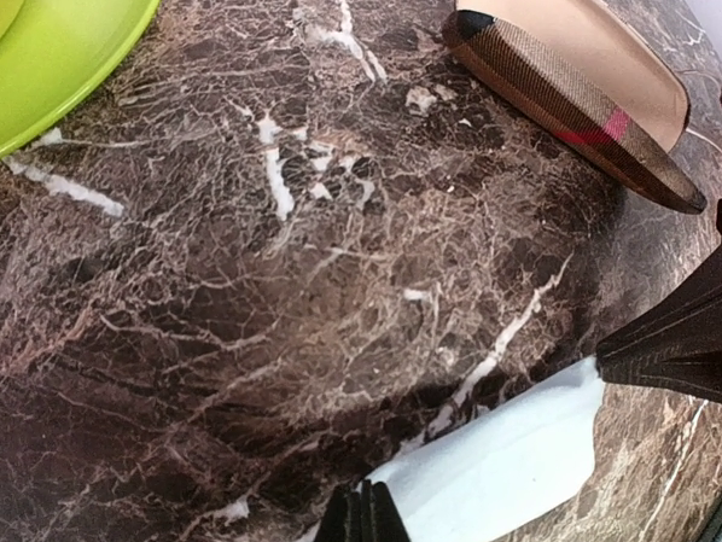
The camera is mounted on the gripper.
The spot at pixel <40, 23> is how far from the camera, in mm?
108 mm.
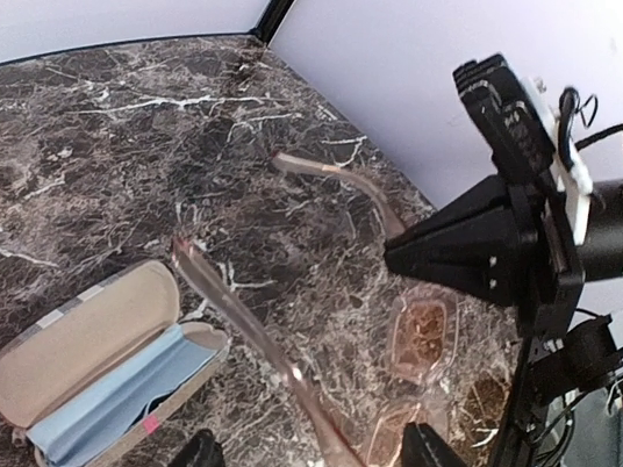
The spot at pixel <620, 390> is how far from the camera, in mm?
591 mm.
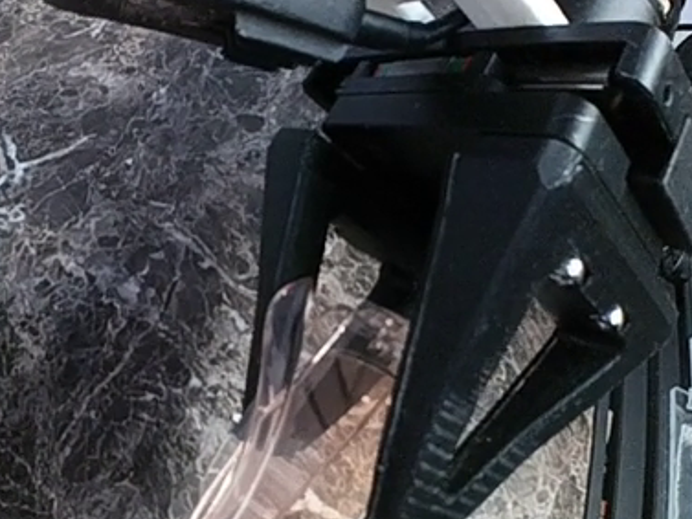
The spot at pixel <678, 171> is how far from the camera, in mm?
102 mm.
